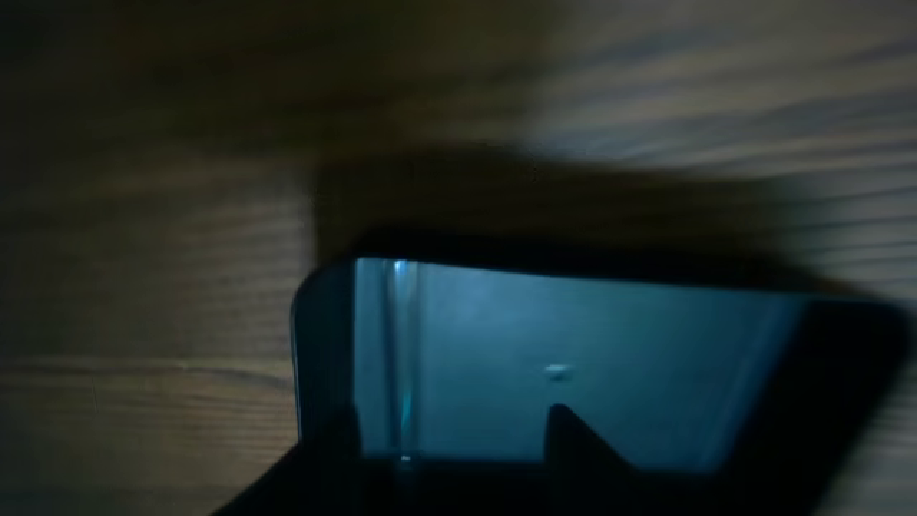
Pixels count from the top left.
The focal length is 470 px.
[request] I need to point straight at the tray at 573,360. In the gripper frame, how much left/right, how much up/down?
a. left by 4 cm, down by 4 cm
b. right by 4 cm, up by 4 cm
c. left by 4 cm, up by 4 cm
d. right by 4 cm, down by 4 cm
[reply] d
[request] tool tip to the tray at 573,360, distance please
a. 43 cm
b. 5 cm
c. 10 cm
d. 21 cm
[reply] c
